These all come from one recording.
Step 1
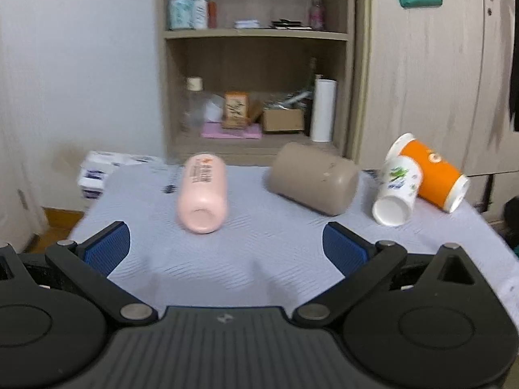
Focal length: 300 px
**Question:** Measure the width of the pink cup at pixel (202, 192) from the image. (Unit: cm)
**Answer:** 5.6

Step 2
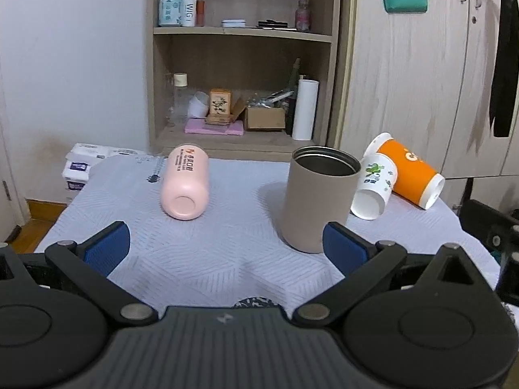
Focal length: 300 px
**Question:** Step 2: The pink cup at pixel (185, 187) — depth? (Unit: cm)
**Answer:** 34.5

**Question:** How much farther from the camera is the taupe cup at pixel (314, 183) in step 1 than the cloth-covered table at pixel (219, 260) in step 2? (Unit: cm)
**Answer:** 5.8

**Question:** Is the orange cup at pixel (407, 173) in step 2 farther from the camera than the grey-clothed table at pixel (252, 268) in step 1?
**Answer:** Yes

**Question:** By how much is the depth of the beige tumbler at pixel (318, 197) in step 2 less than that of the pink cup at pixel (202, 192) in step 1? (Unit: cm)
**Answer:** 5.0

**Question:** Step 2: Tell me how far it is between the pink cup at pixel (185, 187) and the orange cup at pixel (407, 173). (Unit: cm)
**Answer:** 33.4

